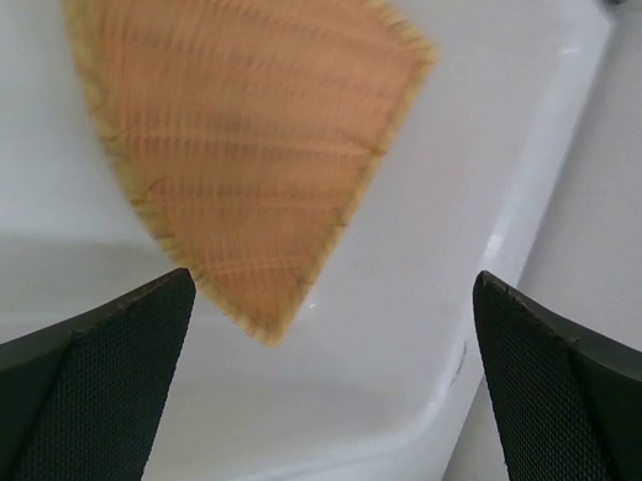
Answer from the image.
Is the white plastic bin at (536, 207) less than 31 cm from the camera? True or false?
False.
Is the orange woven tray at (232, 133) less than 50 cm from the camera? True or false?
True.
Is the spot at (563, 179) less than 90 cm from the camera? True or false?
True.
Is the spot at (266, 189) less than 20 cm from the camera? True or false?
False.
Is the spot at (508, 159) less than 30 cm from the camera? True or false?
False.
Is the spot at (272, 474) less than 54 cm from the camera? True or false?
True.
